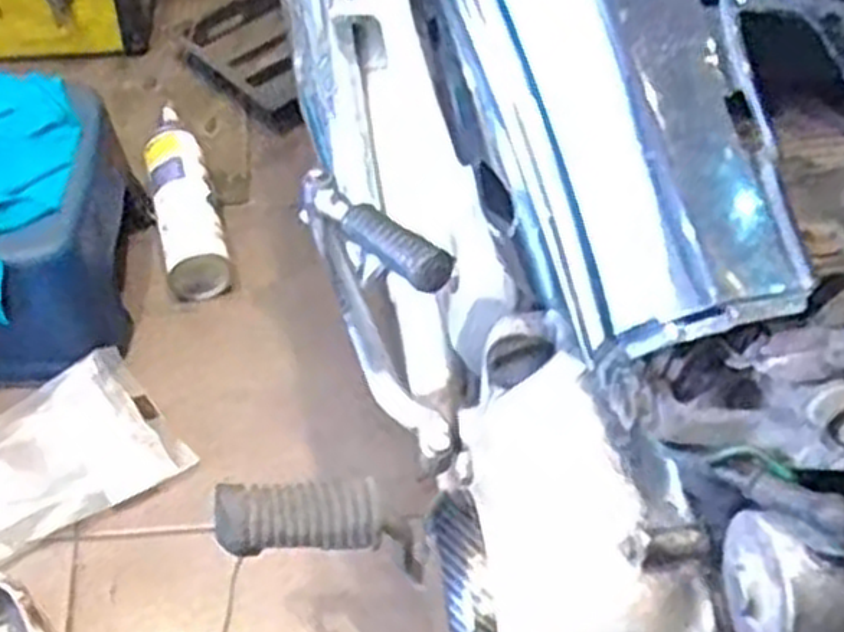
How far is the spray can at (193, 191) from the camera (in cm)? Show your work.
Opposite edges: (163, 107), (206, 301)
Real size ≈ 21.8 cm
Apparent size = sqrt((206 - 163)^2 + (301 - 107)^2) = 199 px
Focal length ≈ 1030 px
Depth = focal length * real size / apparent size = 1030 * 21.8 / 199 = 112.8 cm
